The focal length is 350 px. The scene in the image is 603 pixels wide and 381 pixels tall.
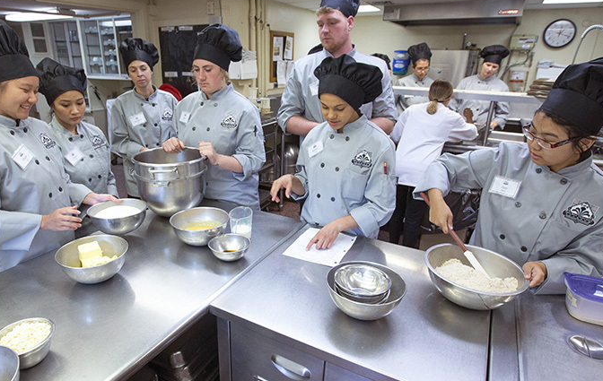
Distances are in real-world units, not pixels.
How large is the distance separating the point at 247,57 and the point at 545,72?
4.26m

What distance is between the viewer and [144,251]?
140cm

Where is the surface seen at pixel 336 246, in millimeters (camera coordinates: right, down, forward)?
(143, 233, 1488)

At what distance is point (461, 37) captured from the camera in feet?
18.9

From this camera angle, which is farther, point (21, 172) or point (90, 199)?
point (90, 199)

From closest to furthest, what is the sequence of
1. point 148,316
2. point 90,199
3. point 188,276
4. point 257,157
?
1. point 148,316
2. point 188,276
3. point 90,199
4. point 257,157

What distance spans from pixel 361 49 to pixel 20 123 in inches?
244

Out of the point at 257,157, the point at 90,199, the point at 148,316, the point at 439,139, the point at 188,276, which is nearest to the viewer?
the point at 148,316

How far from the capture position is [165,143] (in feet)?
5.62

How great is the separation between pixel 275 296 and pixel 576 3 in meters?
5.61

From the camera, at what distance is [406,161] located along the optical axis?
276 cm

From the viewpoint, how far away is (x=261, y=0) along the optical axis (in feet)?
14.8

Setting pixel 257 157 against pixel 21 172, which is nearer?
pixel 21 172

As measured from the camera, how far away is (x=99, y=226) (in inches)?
55.2

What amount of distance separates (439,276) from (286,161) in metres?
3.11

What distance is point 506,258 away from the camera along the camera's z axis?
1221 mm

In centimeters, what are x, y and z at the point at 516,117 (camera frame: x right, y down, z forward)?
(324, -110, 545)

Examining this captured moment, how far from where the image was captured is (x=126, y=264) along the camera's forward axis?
4.32 feet

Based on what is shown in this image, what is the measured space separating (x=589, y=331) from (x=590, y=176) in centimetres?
51

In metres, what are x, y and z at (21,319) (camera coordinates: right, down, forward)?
(-0.81, 0.37, 1.00)

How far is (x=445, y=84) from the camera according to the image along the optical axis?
2.60 m

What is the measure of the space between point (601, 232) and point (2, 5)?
6276 mm

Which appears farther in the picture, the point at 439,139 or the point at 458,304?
the point at 439,139
